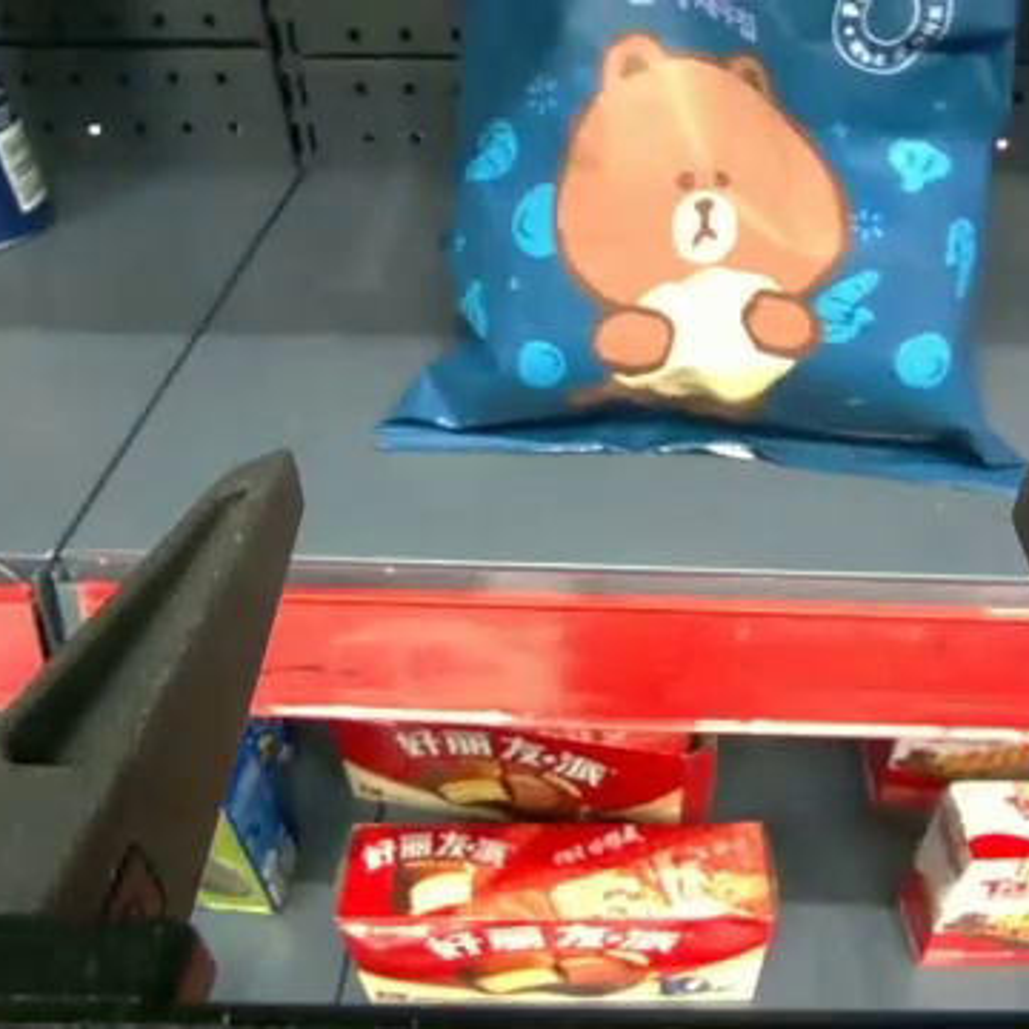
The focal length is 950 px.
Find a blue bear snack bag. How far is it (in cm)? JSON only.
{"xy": [727, 147], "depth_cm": 23.2}
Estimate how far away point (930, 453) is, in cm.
27.8
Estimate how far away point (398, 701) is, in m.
0.261
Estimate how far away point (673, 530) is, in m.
0.260
